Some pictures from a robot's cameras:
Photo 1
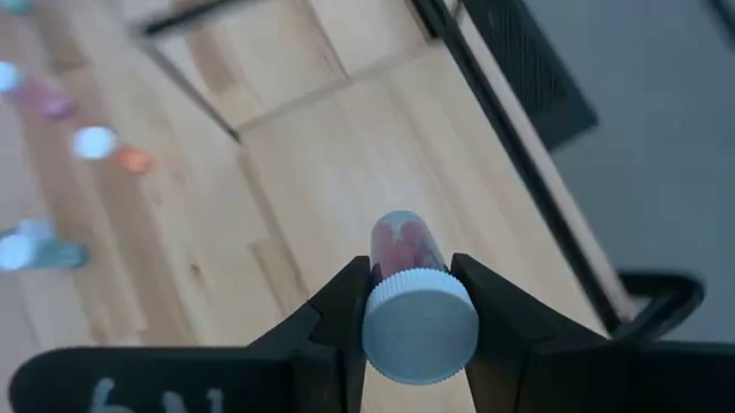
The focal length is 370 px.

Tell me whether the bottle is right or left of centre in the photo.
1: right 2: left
2: left

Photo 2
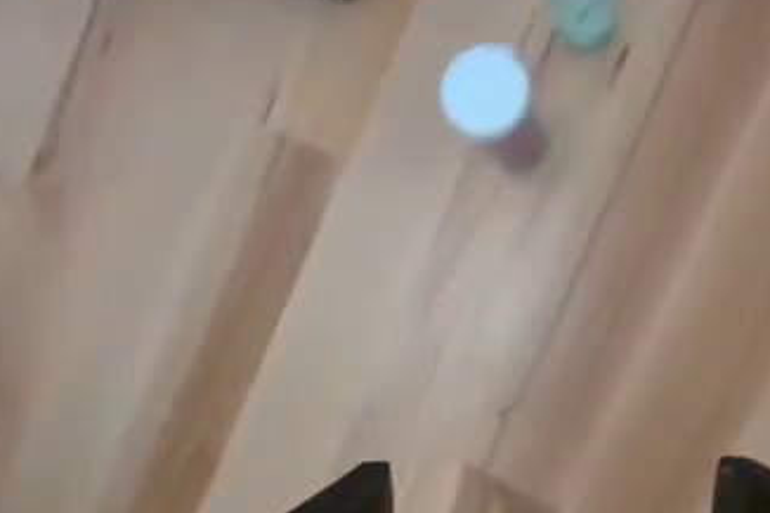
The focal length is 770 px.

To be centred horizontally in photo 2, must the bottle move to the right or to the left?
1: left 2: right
1: left

